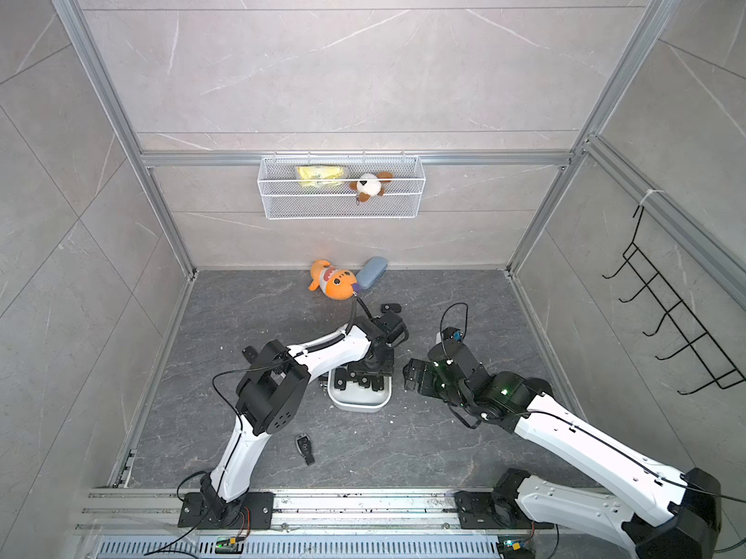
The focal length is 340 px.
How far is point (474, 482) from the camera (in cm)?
79.2
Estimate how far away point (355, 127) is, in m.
0.886
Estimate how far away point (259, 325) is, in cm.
107.8
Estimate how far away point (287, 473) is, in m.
0.804
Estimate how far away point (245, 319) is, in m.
1.094
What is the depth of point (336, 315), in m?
1.109
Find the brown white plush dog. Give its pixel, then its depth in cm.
(369, 185), 87.2 cm
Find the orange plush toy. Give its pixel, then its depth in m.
(339, 284), 1.072 m
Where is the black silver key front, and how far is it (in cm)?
(304, 443), 83.4 cm
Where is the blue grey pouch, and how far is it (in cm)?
(373, 268), 120.1 cm
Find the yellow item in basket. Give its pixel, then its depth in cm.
(308, 176), 85.5 cm
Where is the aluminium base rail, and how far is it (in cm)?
(368, 525), 74.3 cm
